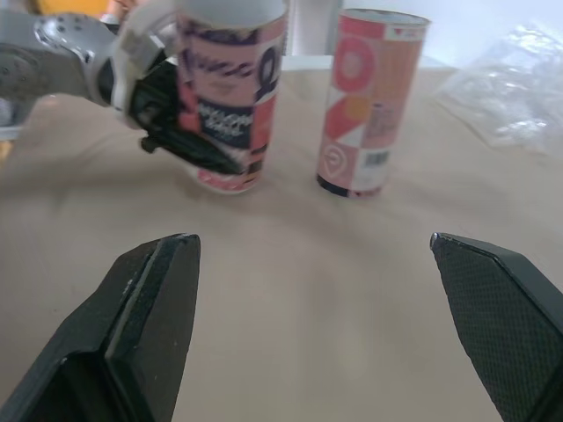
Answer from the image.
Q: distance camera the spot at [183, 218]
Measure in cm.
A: 25.3
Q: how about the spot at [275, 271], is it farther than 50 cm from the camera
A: no
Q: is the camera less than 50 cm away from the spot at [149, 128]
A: yes
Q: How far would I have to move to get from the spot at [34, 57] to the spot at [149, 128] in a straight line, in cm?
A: 10.6
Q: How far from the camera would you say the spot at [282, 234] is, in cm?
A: 25.0
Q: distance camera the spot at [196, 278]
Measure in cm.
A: 9.4
